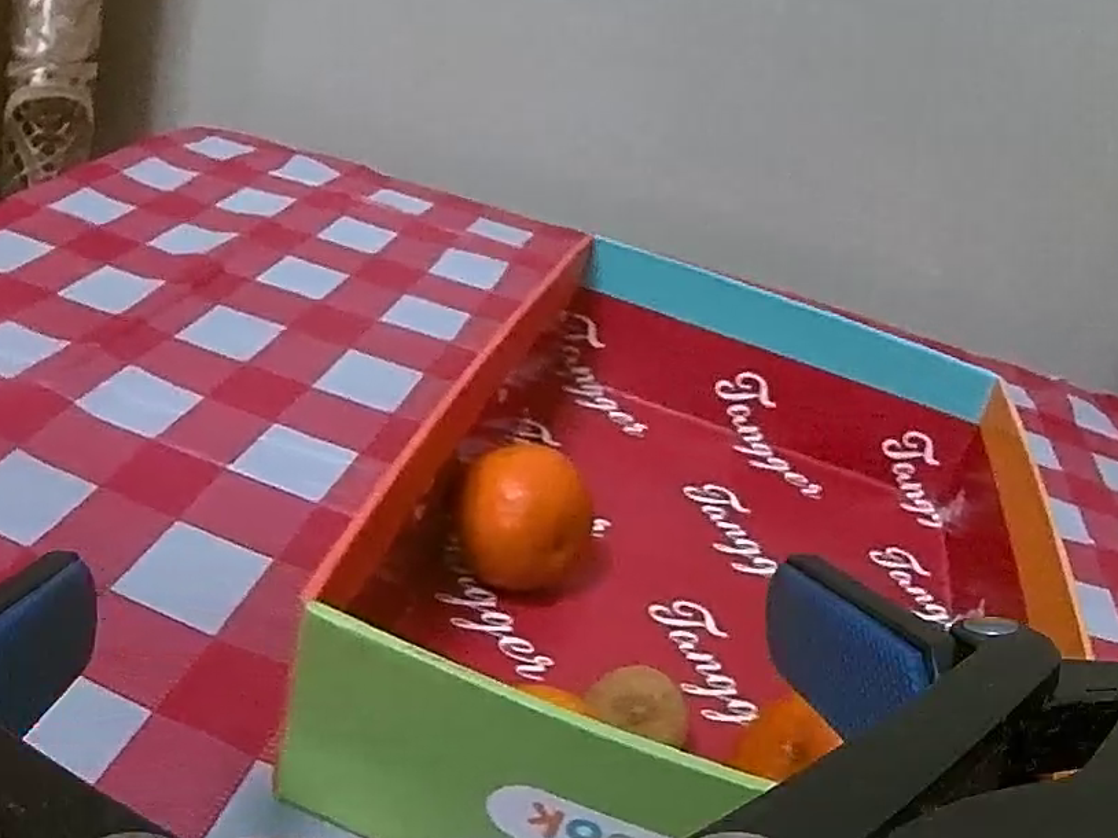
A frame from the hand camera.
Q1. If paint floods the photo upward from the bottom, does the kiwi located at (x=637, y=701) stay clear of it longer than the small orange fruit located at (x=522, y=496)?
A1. No.

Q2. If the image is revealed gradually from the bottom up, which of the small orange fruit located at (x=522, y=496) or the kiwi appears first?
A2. The kiwi.

